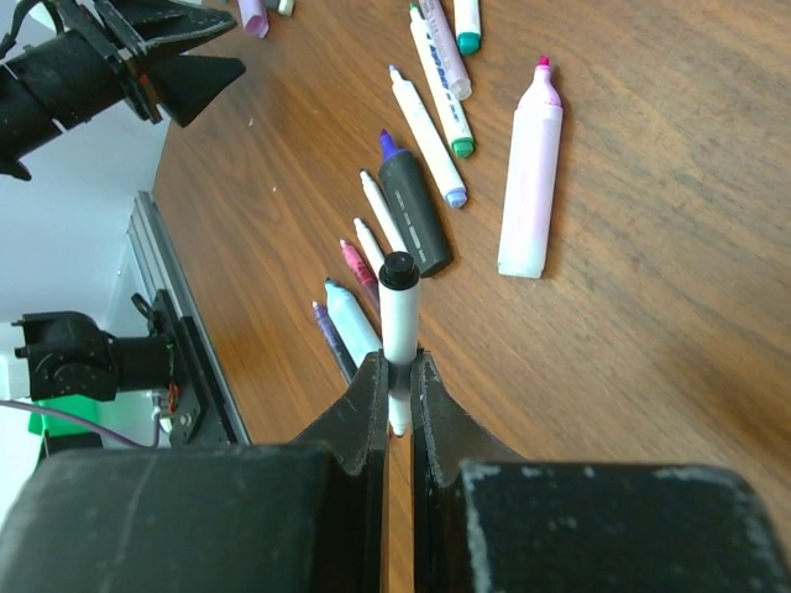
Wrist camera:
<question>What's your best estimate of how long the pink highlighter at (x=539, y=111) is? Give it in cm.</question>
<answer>Maybe 10.2 cm.</answer>
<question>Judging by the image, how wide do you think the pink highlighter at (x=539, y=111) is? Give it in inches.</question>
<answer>I'd estimate 0.9 in.</answer>
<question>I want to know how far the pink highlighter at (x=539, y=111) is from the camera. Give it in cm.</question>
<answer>Maybe 22.1 cm.</answer>
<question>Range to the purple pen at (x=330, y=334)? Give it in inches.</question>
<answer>I'd estimate 13.6 in.</answer>
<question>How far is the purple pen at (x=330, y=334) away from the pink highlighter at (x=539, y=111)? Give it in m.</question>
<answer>I'd say 0.201 m.</answer>
